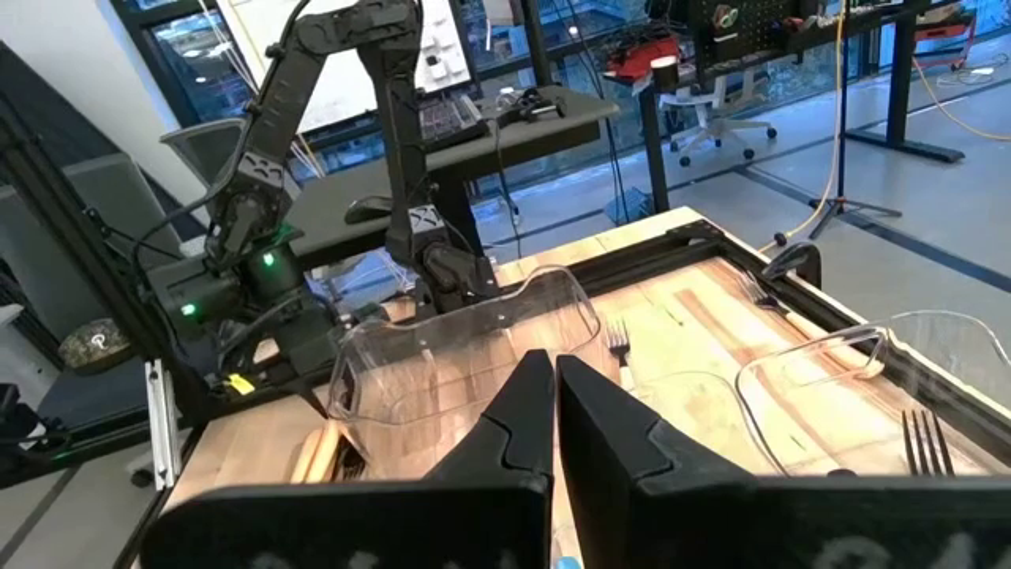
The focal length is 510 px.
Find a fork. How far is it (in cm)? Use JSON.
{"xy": [921, 463], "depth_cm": 37.0}
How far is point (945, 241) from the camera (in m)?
2.041
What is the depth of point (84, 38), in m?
2.728
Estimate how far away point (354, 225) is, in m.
1.058
